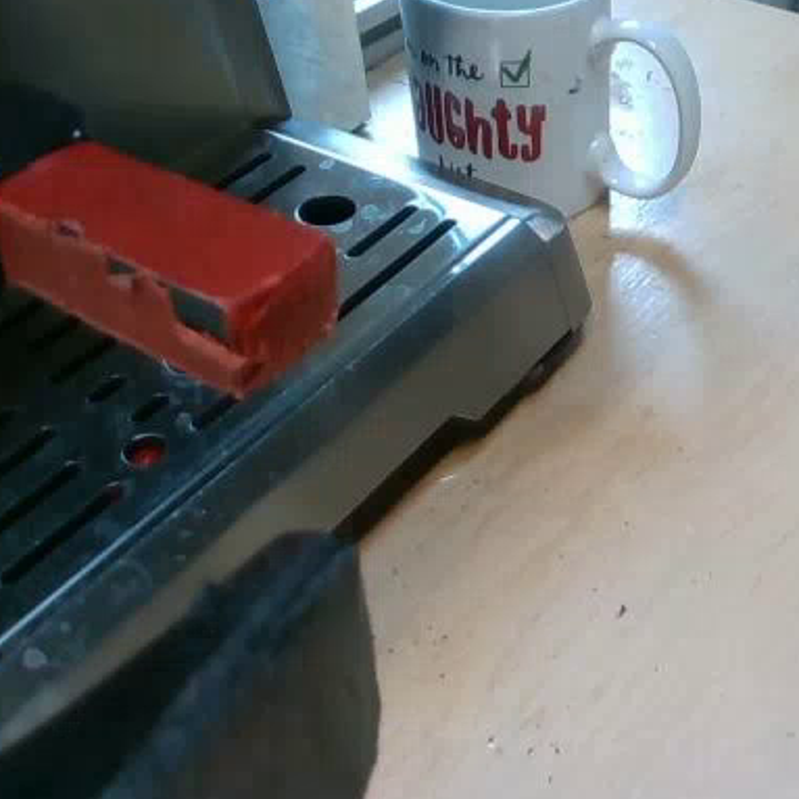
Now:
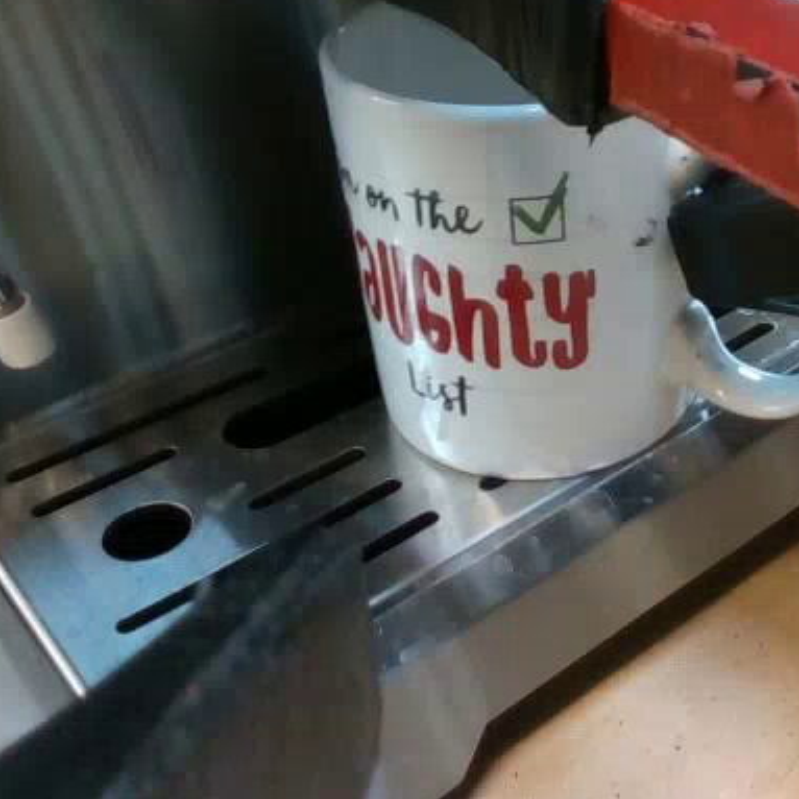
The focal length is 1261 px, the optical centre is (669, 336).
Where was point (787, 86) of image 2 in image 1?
[152, 282]
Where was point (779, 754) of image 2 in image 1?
hidden
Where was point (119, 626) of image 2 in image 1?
out of view
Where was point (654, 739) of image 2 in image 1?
hidden
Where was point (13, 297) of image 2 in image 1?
out of view
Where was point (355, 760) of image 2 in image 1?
on the gripper
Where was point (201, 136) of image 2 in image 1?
out of view
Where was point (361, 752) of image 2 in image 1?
on the gripper
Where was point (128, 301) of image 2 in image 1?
out of view
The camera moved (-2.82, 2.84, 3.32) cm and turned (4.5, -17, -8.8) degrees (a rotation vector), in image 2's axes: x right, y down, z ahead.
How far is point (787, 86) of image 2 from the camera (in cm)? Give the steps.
Same point in image 1: (152, 282)
Lens distortion: small
With the camera's turn undone = (152, 282) rotated by (-4.5, 17, 8.8) degrees = (557, 336)
Shift in y = 336 - 86 = 250 px
Pixels from centre = 336 - 336 = 0 px
Depth = (focal length * move down - pixels from centre * move ahead) / shift = (1261 * 2.84 - 0 * 3.32) / 250 = (3581.24 - 0) / 250 = 3581.24 / 250 = 14.3 cm
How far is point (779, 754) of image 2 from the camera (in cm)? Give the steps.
Same point in image 1: hidden, so can't triangulate
Depth by eye: about 29.7 cm
